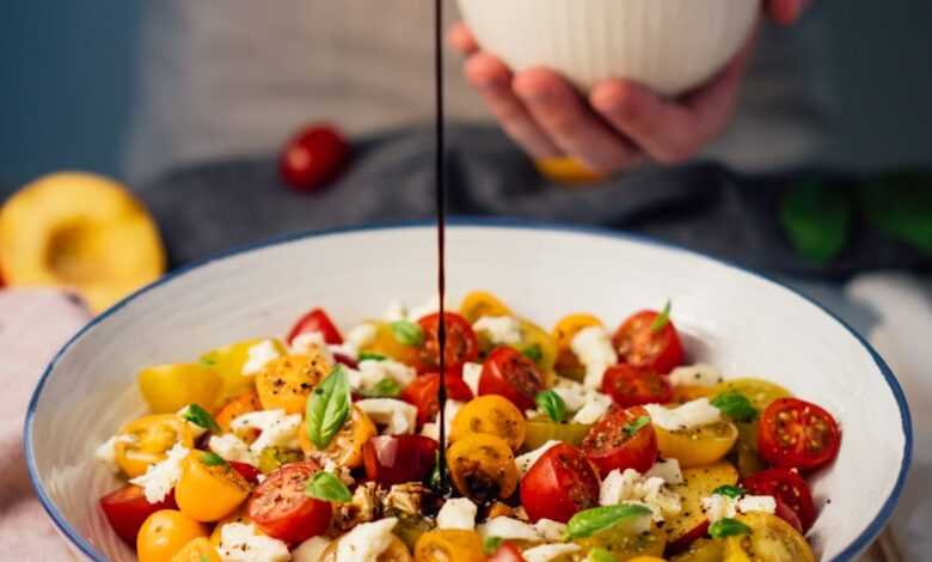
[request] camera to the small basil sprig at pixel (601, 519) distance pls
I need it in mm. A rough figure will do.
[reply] 577 mm.
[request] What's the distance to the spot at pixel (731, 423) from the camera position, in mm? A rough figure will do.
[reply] 652 mm.
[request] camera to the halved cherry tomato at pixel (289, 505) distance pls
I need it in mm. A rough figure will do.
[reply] 594 mm.
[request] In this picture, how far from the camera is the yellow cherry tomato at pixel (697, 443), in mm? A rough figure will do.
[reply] 638 mm.
